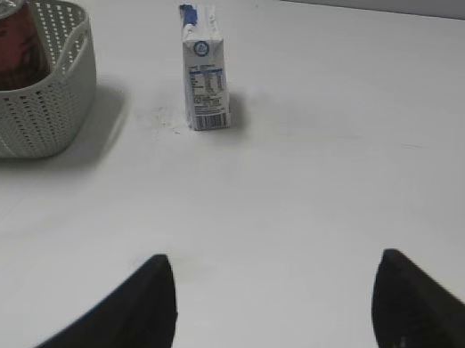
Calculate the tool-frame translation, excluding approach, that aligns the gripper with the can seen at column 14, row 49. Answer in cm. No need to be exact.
21 to the left and 3 up
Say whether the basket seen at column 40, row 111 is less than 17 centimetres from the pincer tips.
nope
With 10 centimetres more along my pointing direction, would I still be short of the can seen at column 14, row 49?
yep
